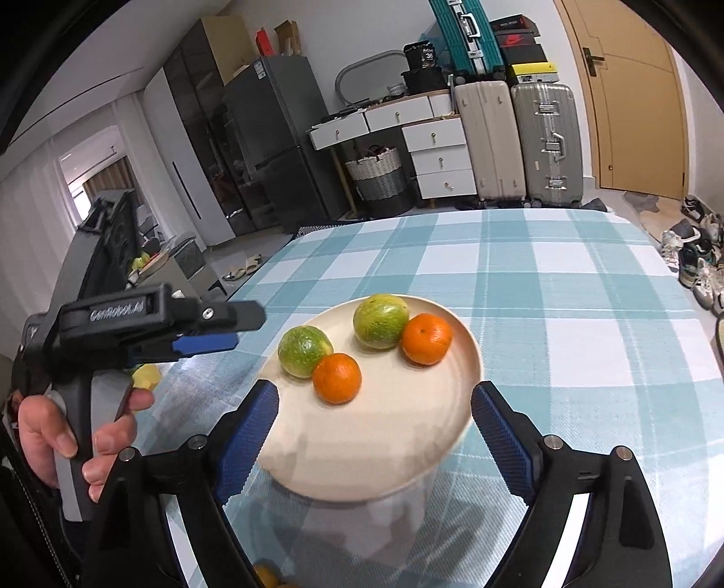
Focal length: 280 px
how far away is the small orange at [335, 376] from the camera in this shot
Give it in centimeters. 21
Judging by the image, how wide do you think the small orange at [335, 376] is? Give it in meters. 0.04
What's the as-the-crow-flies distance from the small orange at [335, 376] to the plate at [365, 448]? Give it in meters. 0.06
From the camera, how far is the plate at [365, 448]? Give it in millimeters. 186
